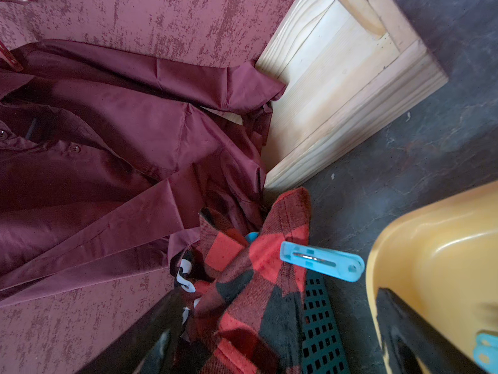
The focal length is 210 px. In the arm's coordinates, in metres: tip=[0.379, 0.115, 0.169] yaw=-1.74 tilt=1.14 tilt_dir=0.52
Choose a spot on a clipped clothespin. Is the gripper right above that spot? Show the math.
Clipped clothespin: at (321, 262)
Where the gripper would land: (417, 282)
Error right in the image: about -0.016 m
Error up in the image: about 0.016 m
Image right, in the arm's axes = (cos(yaw), sin(yaw)) = (cos(-1.74), sin(-1.74)) = (-0.168, -0.986)
Image up, in the arm's axes = (-sin(yaw), cos(yaw)) = (0.986, -0.168)
Move = error right * image right + error up * image up = -0.016 * (-0.168, -0.986) + 0.016 * (0.986, -0.168) = (0.018, 0.013) m
Target = tip + move = (0.379, 0.115) + (0.018, 0.013) = (0.397, 0.128) m
Distance to move = sqrt(0.018^2 + 0.013^2) = 0.022 m
Lined up (within 0.02 m)? 0.022 >= 0.02, so no
